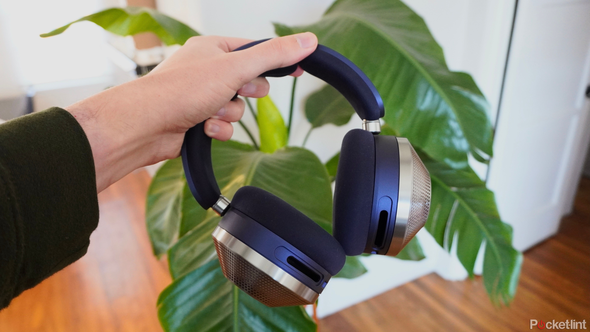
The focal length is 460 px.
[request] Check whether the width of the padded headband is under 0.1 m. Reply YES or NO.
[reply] NO.
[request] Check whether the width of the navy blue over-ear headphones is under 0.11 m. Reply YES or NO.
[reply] NO.
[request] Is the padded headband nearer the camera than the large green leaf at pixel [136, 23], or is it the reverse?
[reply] The padded headband.
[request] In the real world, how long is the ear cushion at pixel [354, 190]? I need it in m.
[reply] 0.093 m.
